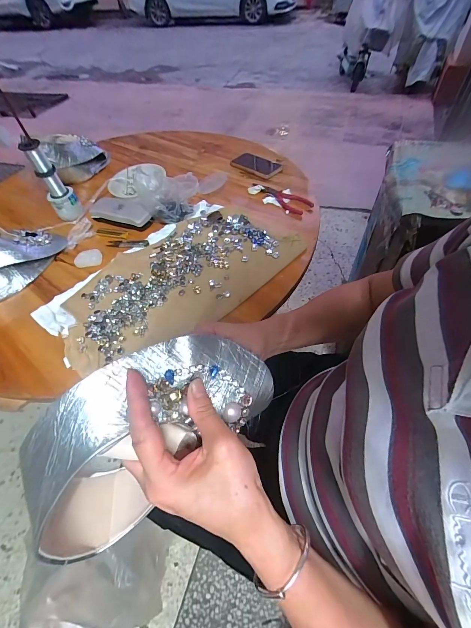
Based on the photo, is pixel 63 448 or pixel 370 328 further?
pixel 370 328

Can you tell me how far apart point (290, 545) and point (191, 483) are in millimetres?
87

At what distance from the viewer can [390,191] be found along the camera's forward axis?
661 millimetres

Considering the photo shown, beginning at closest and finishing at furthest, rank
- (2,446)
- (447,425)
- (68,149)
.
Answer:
1. (447,425)
2. (68,149)
3. (2,446)

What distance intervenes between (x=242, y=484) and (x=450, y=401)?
0.485 feet

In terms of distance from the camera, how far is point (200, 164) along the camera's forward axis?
84.4 cm

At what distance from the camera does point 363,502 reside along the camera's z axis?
22.3 centimetres

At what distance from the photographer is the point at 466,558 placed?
0.525ft

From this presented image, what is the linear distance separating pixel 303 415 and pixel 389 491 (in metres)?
0.24

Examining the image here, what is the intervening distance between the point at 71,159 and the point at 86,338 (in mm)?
580

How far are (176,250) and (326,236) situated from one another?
4.410 feet

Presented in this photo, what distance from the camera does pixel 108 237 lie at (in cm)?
67.3

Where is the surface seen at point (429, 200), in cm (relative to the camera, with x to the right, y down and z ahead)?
(41.5, -24.2, 62.5)

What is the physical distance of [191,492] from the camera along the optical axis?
0.19 meters

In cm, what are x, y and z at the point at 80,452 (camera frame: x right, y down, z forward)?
(-11.0, 9.8, 20.6)

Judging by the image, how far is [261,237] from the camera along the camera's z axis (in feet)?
2.03

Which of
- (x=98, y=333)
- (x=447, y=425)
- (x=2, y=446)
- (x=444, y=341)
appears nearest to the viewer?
(x=447, y=425)

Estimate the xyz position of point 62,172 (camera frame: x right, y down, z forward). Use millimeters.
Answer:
(-479, -392, 808)

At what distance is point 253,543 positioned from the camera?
0.652ft

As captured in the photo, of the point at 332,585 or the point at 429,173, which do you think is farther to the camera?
the point at 429,173

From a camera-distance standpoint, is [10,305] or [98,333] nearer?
[98,333]

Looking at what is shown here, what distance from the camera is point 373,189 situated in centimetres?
178.5

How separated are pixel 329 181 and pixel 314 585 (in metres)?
1.96
